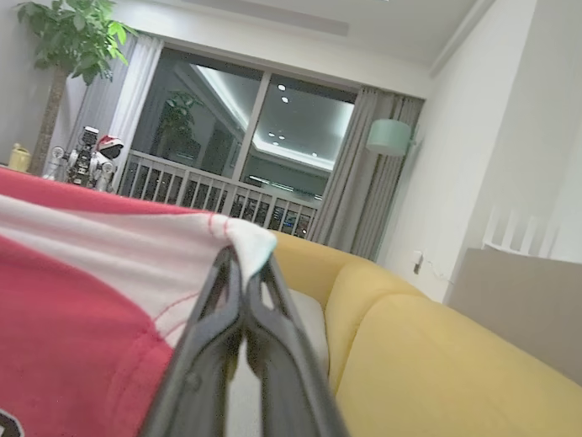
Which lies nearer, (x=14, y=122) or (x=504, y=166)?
(x=504, y=166)

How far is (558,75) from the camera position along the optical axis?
5.467ft

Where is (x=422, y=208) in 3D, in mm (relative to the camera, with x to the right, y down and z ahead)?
(767, -62, 2588)

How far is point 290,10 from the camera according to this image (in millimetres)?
3519

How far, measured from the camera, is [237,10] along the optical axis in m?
3.741

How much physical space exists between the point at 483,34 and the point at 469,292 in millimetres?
1662

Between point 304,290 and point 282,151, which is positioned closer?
point 304,290

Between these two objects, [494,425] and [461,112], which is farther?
[461,112]

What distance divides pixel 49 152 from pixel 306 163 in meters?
2.345

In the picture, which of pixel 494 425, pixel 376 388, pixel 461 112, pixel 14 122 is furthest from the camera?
pixel 14 122

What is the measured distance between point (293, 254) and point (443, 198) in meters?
1.017

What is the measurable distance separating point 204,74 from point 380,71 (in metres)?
1.752

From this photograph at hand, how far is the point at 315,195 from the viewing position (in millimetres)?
4054

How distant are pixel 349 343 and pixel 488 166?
34.10 inches

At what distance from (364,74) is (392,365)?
123.97 inches

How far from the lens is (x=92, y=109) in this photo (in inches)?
152.41

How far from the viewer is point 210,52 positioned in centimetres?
392.2

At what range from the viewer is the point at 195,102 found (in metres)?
4.229

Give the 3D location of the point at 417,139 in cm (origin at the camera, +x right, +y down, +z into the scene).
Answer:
(100.2, -63.2, 345.9)

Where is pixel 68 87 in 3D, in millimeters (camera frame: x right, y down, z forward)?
(-2008, -1176, 3522)

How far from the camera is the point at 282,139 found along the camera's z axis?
13.544ft

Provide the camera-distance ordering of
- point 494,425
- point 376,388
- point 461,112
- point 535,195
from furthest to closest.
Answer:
point 461,112, point 535,195, point 376,388, point 494,425

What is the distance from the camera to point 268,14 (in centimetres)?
368.2
